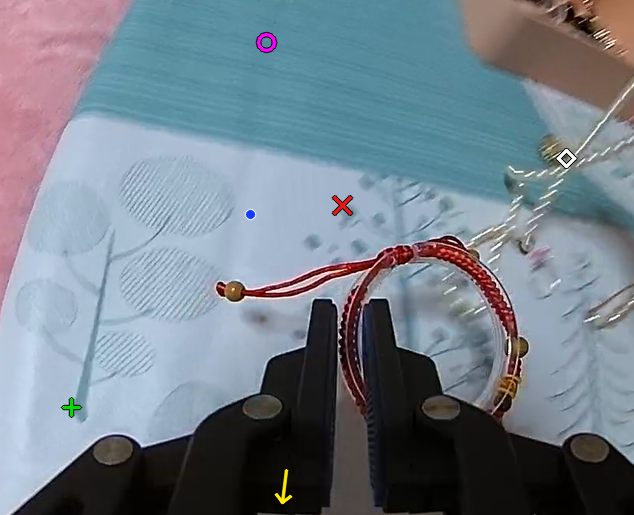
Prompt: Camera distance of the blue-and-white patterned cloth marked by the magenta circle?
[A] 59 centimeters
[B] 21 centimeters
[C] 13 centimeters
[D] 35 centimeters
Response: [B] 21 centimeters

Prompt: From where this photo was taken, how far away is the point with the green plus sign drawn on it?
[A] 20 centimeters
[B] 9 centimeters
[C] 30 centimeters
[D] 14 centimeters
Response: [D] 14 centimeters

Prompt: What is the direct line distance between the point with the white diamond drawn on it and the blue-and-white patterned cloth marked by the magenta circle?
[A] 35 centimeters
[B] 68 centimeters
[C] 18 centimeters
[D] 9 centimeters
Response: [C] 18 centimeters

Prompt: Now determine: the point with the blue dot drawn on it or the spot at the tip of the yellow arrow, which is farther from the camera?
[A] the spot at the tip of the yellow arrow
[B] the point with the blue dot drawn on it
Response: [B] the point with the blue dot drawn on it

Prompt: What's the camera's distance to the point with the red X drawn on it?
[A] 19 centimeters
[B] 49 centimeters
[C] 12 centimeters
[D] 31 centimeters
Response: [A] 19 centimeters

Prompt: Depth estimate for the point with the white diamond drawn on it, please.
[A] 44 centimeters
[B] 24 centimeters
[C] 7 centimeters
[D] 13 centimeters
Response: [B] 24 centimeters

